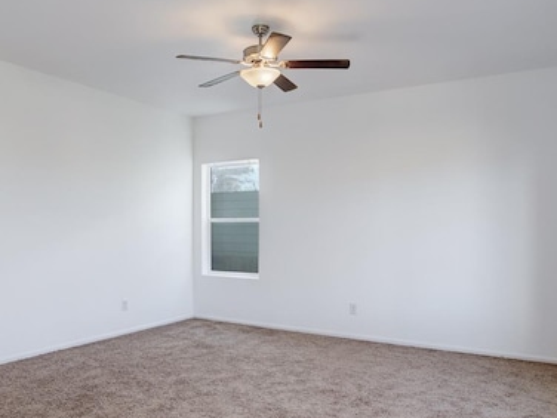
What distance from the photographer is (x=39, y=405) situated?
3035 millimetres

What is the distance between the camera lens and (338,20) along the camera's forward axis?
3.41m

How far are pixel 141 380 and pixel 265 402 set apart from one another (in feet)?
3.43

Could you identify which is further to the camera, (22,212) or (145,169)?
(145,169)

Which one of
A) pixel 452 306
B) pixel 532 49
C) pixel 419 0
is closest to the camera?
pixel 419 0

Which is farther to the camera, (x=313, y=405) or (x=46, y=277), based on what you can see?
(x=46, y=277)

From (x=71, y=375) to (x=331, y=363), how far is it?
2.16m

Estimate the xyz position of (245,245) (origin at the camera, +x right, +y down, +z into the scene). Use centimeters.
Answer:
(-43, 46, 606)

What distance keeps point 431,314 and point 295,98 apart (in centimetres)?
266

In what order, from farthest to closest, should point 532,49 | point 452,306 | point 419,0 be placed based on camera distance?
point 452,306, point 532,49, point 419,0

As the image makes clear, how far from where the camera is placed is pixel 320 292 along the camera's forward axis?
5432mm

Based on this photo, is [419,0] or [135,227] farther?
[135,227]

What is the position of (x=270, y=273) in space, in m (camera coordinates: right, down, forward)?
(-0.11, 0.77, 5.73)

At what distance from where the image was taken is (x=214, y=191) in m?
6.37

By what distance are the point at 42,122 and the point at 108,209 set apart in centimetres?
112

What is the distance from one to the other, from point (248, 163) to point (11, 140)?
275 cm

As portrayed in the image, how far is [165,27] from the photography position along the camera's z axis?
344 cm

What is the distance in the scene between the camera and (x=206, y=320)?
5.97 metres

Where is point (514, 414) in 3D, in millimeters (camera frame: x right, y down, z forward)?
(1480, 1299, 3151)

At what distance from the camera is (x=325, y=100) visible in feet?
17.9

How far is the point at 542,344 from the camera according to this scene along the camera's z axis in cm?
447

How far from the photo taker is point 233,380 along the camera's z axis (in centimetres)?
368

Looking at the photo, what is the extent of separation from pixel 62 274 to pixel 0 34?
2182mm
